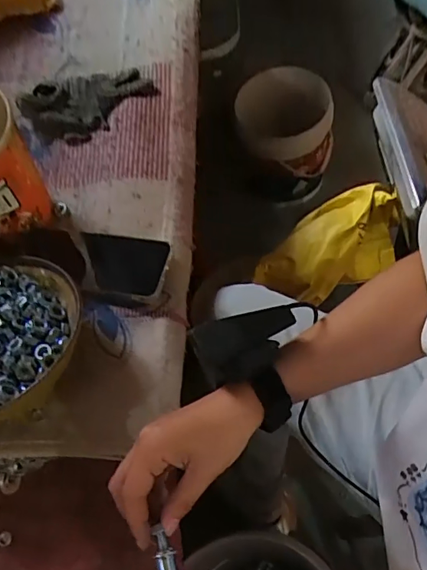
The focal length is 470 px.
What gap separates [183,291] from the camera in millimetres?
532

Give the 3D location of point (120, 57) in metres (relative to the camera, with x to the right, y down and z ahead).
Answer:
(-0.117, -0.272, 0.780)

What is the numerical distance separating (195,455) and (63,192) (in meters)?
0.429

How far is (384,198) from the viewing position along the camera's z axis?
757 millimetres

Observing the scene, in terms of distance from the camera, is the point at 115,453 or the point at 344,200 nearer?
the point at 115,453

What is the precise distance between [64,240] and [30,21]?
1.301 ft

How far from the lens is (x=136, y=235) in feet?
1.857

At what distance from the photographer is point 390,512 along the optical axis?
0.365m

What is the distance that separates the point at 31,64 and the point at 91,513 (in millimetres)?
638

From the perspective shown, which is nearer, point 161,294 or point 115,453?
point 115,453

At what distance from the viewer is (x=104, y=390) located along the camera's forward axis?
0.441 m

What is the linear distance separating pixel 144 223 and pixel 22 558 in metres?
0.372

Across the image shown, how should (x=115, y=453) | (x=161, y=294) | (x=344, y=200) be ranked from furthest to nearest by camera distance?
(x=344, y=200), (x=161, y=294), (x=115, y=453)

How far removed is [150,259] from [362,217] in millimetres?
361

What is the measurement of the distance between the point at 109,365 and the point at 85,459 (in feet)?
0.302

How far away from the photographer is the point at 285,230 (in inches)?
43.70

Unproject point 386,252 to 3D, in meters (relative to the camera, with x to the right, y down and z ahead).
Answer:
(0.290, -0.037, 0.811)

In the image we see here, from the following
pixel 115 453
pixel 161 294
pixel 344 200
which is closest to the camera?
pixel 115 453

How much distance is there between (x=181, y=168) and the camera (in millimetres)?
650

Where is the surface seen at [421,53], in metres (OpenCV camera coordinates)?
(0.480, -0.475, 1.238)

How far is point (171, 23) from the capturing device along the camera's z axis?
2.608 ft

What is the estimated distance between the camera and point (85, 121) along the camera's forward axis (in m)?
0.690
